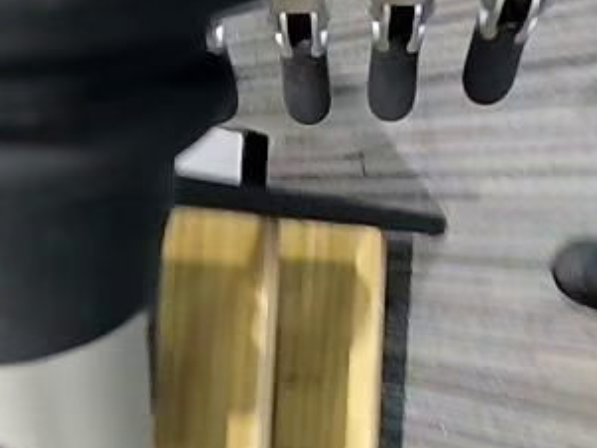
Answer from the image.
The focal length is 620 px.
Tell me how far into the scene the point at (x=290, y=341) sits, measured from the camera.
About 63.4 cm.
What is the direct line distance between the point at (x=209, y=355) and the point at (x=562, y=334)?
About 33.7 cm.
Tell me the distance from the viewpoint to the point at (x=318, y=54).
About 15.9 cm.
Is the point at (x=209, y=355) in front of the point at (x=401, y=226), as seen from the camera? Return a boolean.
True
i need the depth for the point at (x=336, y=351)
About 61.3 cm.
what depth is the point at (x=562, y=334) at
About 59.7 cm.
